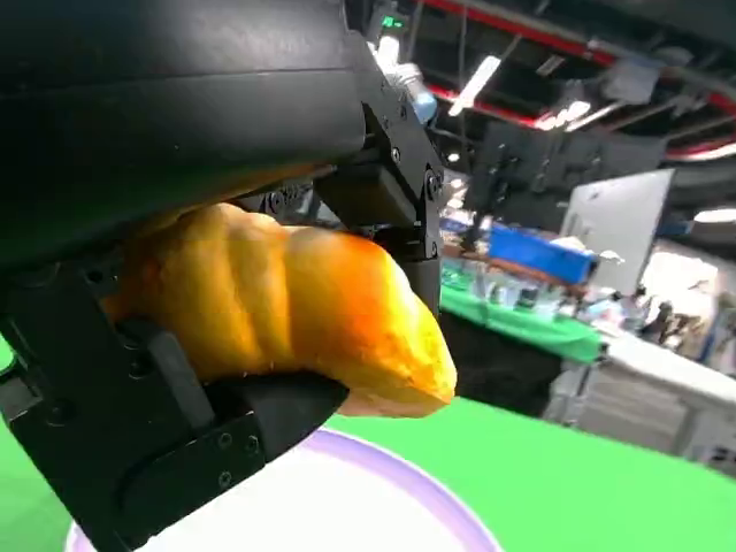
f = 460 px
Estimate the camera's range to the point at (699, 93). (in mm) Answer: 4441 mm from the camera.
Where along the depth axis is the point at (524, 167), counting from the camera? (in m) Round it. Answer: Maybe 2.40 m.
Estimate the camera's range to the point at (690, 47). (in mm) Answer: It's 4114 mm away.
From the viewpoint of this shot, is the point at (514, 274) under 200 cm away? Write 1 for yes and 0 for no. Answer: 1
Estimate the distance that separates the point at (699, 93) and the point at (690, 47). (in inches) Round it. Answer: It's about 21 in.
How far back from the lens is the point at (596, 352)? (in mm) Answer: The point at (596, 352) sits about 951 mm away.
